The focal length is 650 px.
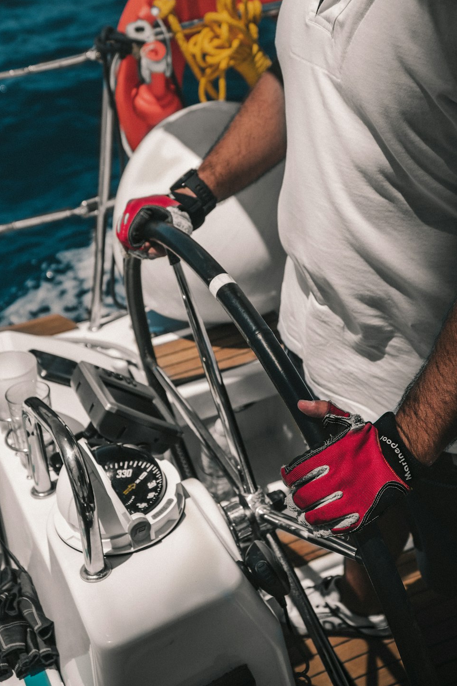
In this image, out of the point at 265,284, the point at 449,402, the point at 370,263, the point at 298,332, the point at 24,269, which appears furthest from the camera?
the point at 24,269

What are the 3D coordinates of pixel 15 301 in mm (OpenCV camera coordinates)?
(-1153, -225, 3507)

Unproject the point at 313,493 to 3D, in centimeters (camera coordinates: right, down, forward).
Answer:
(9, 16, 67)

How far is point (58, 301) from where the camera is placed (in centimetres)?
342

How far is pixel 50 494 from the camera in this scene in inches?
38.6

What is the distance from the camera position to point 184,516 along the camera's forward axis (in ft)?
2.88

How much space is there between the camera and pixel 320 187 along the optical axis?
0.94 m

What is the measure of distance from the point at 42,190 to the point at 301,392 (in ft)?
13.2

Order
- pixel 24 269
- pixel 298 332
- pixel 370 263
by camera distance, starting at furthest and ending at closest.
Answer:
pixel 24 269 → pixel 298 332 → pixel 370 263

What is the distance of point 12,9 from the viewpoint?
571 cm

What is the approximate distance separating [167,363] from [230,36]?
1.03 m

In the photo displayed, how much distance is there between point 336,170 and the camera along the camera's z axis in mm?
897

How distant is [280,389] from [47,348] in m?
0.82

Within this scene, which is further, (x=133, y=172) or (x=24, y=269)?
(x=24, y=269)

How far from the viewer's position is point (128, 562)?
81 centimetres

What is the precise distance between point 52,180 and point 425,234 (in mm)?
3935

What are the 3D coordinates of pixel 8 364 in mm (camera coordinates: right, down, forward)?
(-378, 38, 1111)

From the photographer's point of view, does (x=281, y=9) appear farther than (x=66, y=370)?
No

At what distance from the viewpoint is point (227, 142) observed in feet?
4.10

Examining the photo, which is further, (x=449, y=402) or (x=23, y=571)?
(x=23, y=571)

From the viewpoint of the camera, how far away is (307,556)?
4.86ft

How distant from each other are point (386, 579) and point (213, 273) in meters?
0.40

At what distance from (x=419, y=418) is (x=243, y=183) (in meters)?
0.71
